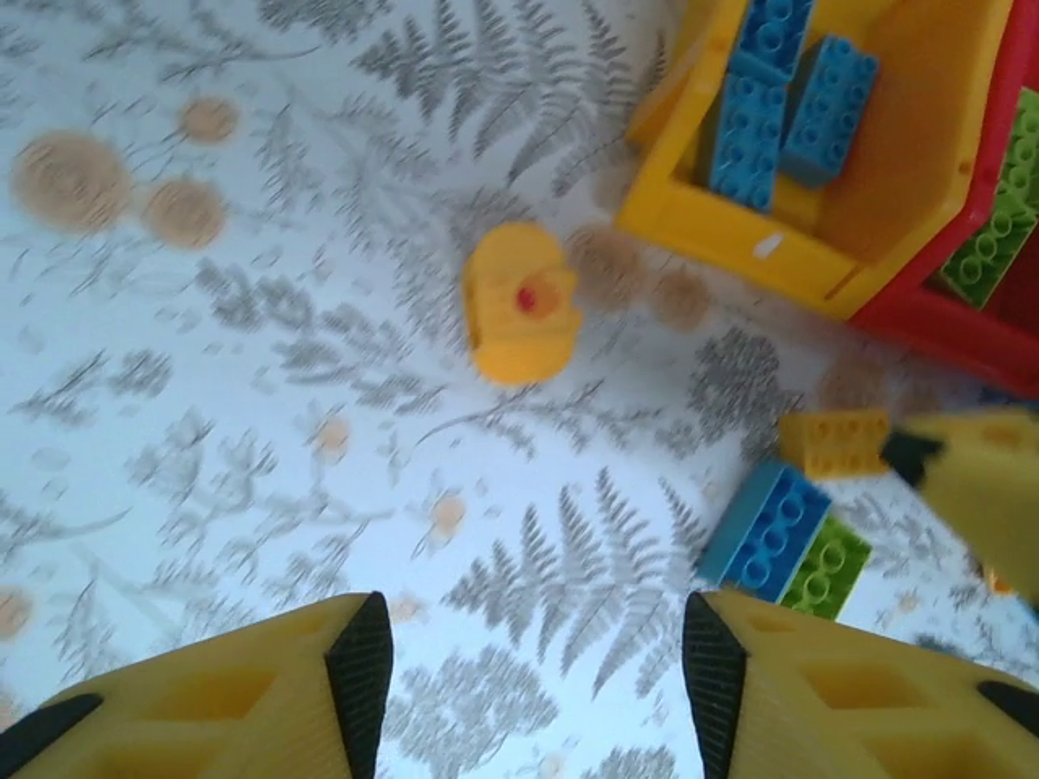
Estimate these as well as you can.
distance camera the blue brick at pixel (770, 526)
Reply in plain English.
The blue brick at pixel (770, 526) sits about 28.2 centimeters away.

Check whether the width of the blue brick at pixel (770, 526) is under 5 centimeters. Answer yes or no.
yes

Length of the blue brick at pixel (770, 526) (longest side)? Reply in plain English.
5.8 centimeters or so.

Give me the range from the camera to the green brick at pixel (835, 560). Reply in plain English.
Roughly 29.4 centimeters.

